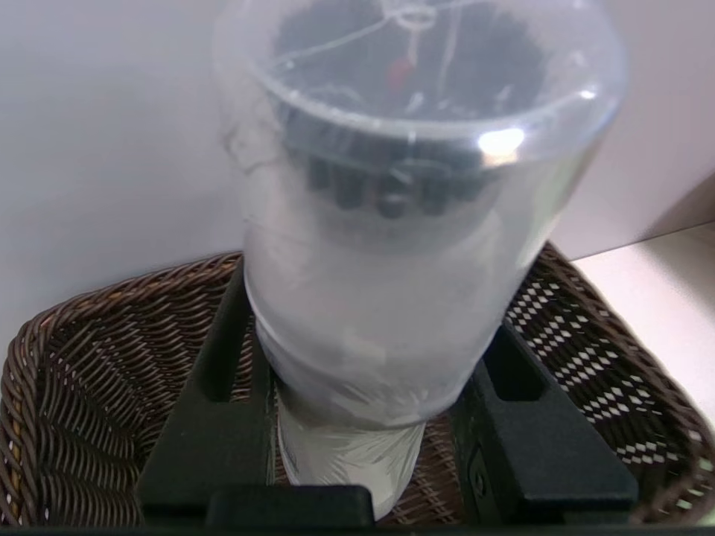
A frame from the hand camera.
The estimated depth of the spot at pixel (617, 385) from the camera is 25.6 centimeters.
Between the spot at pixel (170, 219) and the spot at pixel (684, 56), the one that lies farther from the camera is the spot at pixel (684, 56).
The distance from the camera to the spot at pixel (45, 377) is 22.2 centimeters.
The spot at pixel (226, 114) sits 21.5 centimeters from the camera.
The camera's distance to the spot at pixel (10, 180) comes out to 19.5 centimeters.
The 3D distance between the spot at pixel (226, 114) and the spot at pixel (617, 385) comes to 23.6 centimeters.
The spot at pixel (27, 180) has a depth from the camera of 19.8 centimeters.
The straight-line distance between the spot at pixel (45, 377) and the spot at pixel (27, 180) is 9.6 centimeters.
